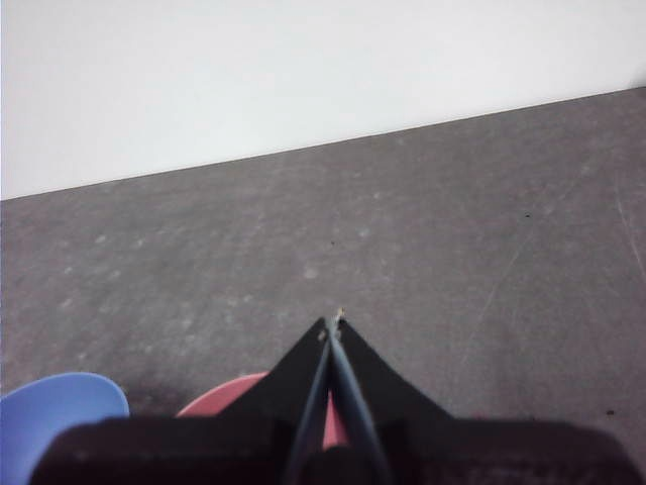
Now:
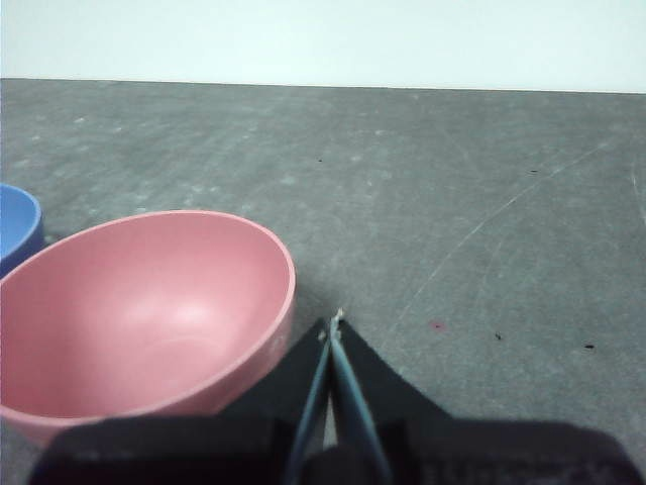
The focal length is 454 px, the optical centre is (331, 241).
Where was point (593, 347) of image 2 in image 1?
[613, 412]
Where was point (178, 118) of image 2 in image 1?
[190, 217]
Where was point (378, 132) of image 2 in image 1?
[376, 196]
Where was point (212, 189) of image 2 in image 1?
[246, 299]
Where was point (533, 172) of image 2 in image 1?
[527, 217]
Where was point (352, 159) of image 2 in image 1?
[361, 234]
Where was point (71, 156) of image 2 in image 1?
[108, 286]
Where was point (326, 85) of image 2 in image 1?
[314, 144]
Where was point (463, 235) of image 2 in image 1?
[480, 308]
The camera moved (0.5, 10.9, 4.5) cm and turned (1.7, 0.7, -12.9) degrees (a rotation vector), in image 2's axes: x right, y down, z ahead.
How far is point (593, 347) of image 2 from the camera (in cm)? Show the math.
In image 1: (613, 412)
Lens distortion: small
Corrected for the turn = (613, 412) rotated by (-1.7, -0.7, 12.9) degrees = (562, 485)
Shift in y = 485 − 347 = 138 px
Pixels from centre = 485 − 241 = 244 px
Depth = (focal length × move down − pixels from centre × move ahead) / shift = (454 × 10.9 − 244 × 4.5) / 138 = (4948.6 − 1098) / 138 = 3850.6 / 138 = 27.9 cm
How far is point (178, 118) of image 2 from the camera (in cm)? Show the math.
In image 1: (190, 217)
Lens distortion: small
Corrected for the turn = (190, 217) rotated by (-1.7, -0.7, 12.9) degrees = (192, 199)
Shift in y = 199 − 118 = 81 px
Pixels from centre = 199 − 241 = -42 px
Depth = (focal length × move down − pixels from centre × move ahead) / shift = (454 × 10.9 − (-42) × 4.5) / 81 = (4948.6 − (-189)) / 81 = 5137.6 / 81 = 63.4 cm
